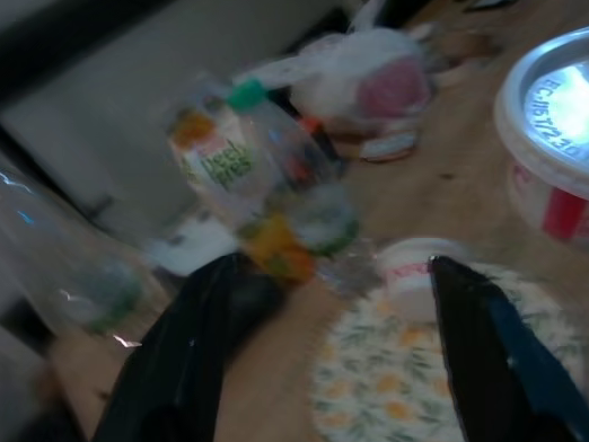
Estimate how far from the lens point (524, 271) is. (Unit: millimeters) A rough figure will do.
Approximately 324 mm
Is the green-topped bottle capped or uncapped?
Capped
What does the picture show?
A tilted view of a cluttered wooden-looking surface with a clear green-capped bottle, a carton, a plastic bag, some tubs and a round floral-patterned item, seen between two dark gripper fingers.
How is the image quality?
The image is dim and mostly blurry.
